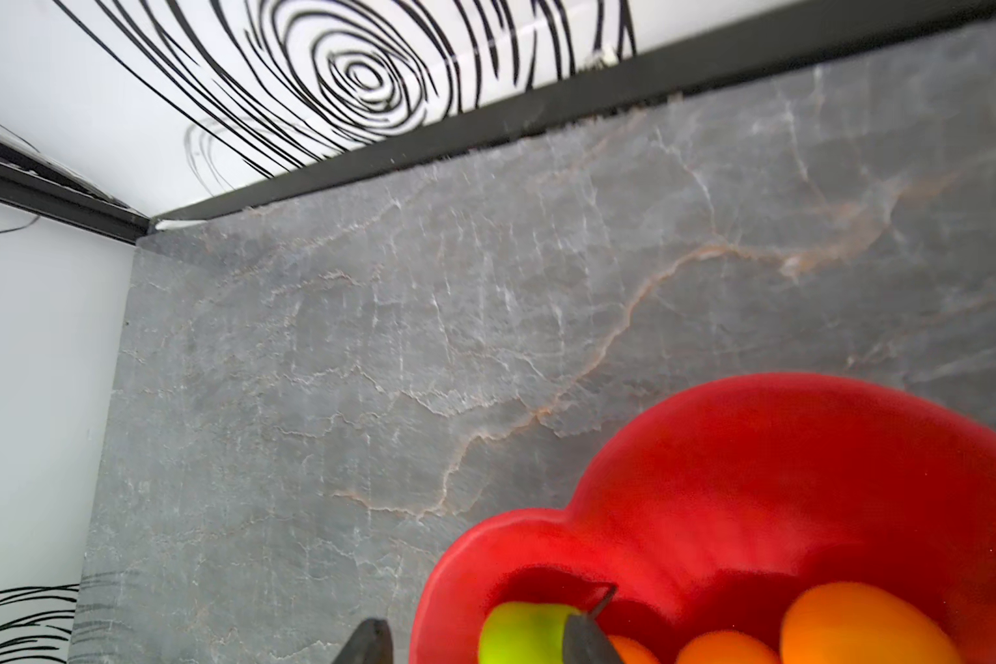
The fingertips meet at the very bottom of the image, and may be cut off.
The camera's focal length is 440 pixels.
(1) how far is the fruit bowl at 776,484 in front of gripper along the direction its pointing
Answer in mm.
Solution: approximately 23 millimeters
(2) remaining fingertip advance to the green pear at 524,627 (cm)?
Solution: approximately 2.4 centimeters
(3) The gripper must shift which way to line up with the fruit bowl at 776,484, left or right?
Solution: right
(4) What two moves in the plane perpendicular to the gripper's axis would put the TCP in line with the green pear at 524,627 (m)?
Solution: right: 0.016 meters, then down: 0.030 meters
